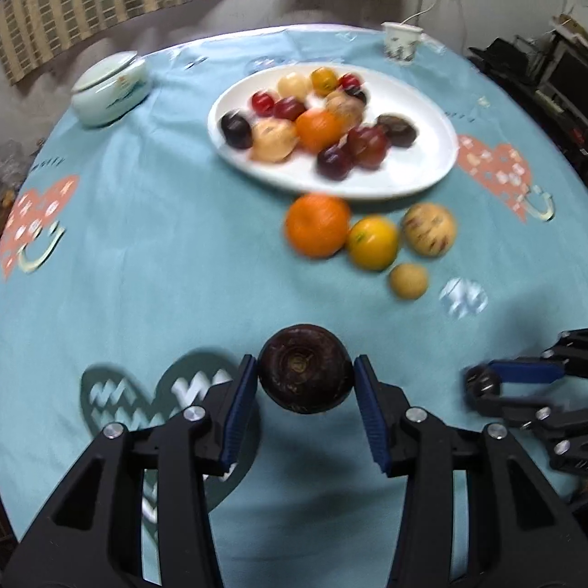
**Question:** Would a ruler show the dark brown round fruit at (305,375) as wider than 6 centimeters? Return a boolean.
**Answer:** False

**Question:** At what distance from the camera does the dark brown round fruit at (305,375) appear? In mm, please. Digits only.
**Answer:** 113

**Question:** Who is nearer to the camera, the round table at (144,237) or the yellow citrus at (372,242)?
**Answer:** yellow citrus

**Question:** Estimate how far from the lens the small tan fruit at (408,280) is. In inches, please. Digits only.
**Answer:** 7.2

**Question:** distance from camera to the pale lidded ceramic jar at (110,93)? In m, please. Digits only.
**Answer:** 0.239

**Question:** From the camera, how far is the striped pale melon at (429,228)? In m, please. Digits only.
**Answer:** 0.190

